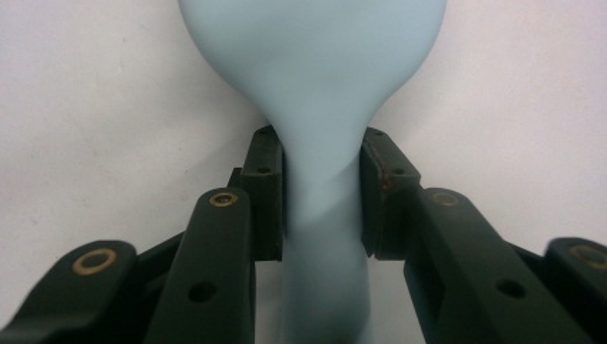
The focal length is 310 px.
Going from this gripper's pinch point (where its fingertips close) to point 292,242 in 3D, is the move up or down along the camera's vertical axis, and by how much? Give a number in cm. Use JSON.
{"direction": "down", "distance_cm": 2.6}

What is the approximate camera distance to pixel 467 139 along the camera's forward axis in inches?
4.47

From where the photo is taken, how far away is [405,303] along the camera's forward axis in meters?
0.109

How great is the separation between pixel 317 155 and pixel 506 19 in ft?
0.309

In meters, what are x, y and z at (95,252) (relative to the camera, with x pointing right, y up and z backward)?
(-0.041, -0.016, -0.061)

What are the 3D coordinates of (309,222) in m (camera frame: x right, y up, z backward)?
(0.002, -0.015, -0.091)

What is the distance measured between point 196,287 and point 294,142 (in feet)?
0.162

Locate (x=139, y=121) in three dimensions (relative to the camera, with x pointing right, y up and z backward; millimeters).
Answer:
(-58, 18, -109)

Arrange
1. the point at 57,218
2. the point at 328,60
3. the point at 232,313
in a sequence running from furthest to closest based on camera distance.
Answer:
the point at 57,218
the point at 328,60
the point at 232,313

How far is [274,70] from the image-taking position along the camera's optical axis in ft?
0.271

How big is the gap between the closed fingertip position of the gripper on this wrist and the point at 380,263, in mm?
43

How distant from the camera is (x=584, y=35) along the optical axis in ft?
0.387

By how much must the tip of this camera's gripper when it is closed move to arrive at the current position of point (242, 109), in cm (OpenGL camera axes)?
(-2.6, 1.8, -0.3)

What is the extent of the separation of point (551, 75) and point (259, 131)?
11.2 centimetres

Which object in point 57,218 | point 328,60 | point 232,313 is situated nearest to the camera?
point 232,313

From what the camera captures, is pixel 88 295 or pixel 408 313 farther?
pixel 408 313

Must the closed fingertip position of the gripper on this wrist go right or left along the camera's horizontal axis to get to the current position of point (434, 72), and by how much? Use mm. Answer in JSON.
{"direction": "right", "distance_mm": 44}

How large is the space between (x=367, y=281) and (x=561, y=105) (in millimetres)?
100

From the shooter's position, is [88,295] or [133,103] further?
[133,103]

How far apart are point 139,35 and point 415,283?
0.396ft

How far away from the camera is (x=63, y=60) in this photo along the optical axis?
0.109 meters

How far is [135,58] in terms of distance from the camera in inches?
4.34

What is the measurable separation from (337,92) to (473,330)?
6.1 centimetres

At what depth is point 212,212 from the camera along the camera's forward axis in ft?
0.233

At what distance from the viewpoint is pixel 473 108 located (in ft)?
0.375

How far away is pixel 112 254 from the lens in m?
0.060

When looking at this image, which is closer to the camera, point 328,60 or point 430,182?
point 328,60
